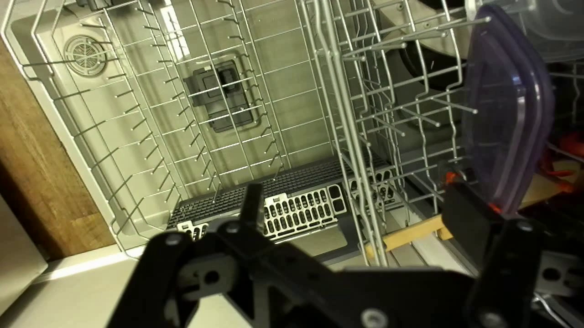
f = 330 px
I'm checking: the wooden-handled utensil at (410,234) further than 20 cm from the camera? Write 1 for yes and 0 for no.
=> 1
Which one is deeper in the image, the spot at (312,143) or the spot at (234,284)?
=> the spot at (312,143)
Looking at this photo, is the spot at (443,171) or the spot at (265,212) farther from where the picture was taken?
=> the spot at (265,212)
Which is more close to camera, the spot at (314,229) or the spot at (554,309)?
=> the spot at (554,309)
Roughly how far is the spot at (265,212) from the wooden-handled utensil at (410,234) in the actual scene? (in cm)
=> 26.4 cm
